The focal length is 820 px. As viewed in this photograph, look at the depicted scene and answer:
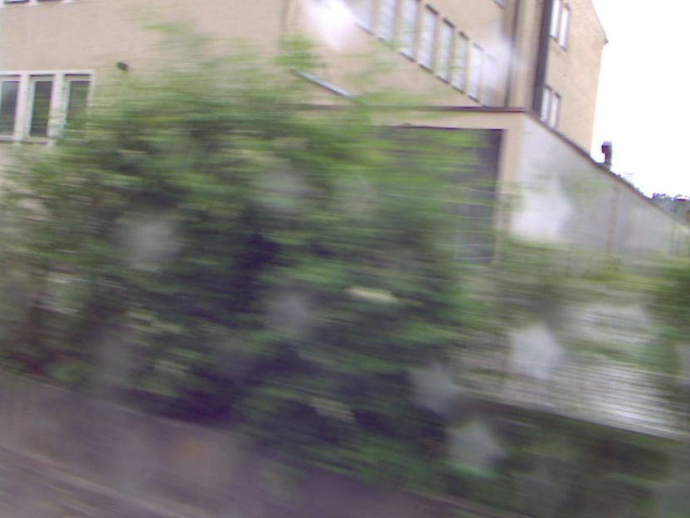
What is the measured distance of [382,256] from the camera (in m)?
3.49

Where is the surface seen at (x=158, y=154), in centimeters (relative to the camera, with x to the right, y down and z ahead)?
(-85, -46, 373)

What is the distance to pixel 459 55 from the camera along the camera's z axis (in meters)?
3.16

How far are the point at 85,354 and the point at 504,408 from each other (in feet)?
7.65

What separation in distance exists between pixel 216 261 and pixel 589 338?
66.2 inches

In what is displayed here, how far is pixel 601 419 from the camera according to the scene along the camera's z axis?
3.23 meters

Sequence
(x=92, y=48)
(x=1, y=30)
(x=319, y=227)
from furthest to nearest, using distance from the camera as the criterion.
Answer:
(x=1, y=30)
(x=92, y=48)
(x=319, y=227)

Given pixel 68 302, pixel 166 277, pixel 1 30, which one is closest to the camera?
pixel 166 277

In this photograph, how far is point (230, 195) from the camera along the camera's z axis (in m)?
3.74

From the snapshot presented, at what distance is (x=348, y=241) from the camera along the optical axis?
3517 millimetres

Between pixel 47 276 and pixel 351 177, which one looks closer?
pixel 351 177

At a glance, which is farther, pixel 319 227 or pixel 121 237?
pixel 121 237

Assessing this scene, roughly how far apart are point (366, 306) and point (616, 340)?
101 cm

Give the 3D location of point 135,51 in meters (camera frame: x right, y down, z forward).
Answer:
(-4.72, -4.51, 18.42)

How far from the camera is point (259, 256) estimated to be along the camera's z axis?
12.4 ft

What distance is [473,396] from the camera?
11.8ft

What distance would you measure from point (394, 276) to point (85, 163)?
175 cm

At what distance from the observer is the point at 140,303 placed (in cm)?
399

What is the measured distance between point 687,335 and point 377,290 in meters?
1.19

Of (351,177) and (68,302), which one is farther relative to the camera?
(68,302)

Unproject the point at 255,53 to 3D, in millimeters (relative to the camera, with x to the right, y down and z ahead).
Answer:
(-471, -1047, 4340)

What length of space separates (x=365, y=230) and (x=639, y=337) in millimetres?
1184

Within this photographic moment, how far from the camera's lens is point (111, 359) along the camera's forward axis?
4205 mm
